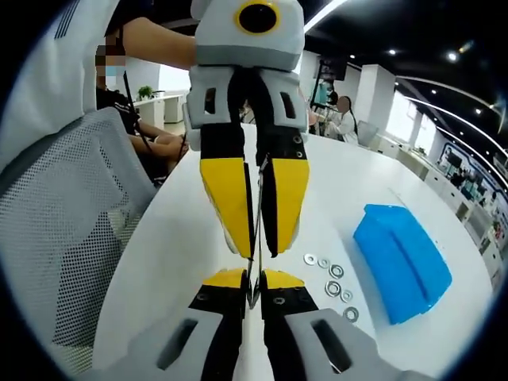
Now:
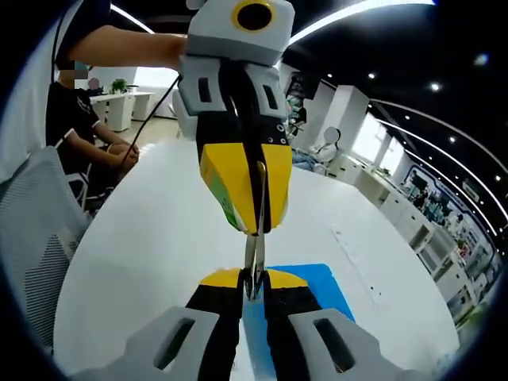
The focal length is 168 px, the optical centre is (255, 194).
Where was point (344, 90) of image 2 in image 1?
[369, 70]
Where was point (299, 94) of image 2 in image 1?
[329, 76]
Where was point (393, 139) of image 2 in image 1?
[424, 116]
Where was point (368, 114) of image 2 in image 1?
[396, 92]
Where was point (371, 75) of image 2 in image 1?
[391, 52]
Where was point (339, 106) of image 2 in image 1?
[367, 87]
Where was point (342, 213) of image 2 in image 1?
[396, 180]
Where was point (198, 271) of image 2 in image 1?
hidden
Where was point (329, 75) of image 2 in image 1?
[352, 56]
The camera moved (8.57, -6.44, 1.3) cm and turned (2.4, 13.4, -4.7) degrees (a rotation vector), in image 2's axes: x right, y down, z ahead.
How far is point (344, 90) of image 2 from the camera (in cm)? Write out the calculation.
Match in image 1: (369, 70)
Lens distortion: too large to triangulate
Estimated depth: about 325.7 cm
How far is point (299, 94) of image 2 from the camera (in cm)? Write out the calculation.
Match in image 1: (329, 76)
Lens distortion: too large to triangulate
Estimated depth: about 161.3 cm
